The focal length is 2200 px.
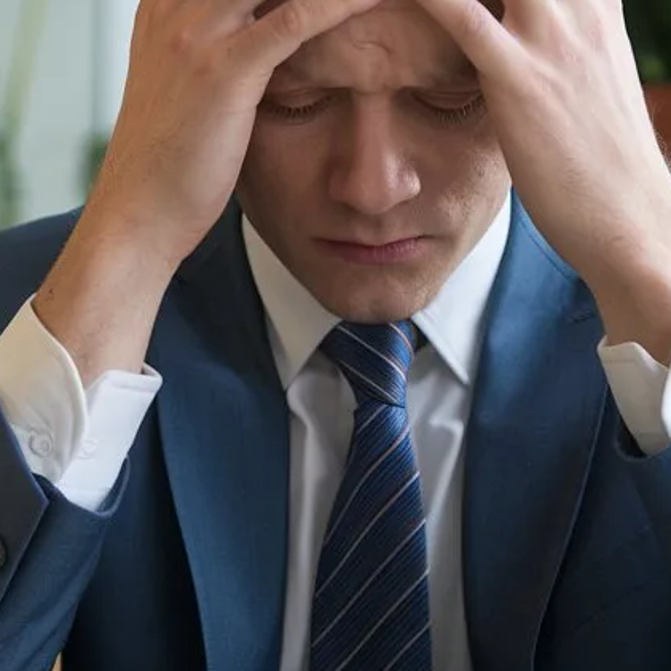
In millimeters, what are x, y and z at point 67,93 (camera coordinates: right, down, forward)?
(-974, -879, 7957)

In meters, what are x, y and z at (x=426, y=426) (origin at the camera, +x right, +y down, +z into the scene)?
(0.06, 0.06, 1.54)

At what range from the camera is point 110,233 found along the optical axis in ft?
4.63

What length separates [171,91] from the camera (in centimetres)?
140

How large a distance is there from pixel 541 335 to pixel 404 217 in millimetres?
181

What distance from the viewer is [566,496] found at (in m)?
1.48

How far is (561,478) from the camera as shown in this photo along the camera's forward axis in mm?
1492

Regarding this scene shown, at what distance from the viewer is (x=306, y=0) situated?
135cm

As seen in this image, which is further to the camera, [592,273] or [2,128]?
[2,128]

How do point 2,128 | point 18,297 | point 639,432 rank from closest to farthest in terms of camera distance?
point 639,432 → point 18,297 → point 2,128

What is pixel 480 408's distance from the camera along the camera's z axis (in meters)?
1.51

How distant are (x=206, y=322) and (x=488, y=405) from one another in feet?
0.71

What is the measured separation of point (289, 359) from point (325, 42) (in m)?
0.28

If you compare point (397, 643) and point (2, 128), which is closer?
point (397, 643)

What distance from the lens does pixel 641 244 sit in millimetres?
1339

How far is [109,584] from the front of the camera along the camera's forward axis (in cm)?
152

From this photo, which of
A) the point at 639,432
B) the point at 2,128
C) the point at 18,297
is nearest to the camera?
the point at 639,432

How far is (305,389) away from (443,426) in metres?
0.10

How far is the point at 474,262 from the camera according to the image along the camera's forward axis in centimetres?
157

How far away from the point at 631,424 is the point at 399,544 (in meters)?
0.21

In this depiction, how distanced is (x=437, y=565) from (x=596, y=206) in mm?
298

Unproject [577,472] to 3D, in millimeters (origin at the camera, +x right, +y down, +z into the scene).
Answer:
(163, 92, 1488)
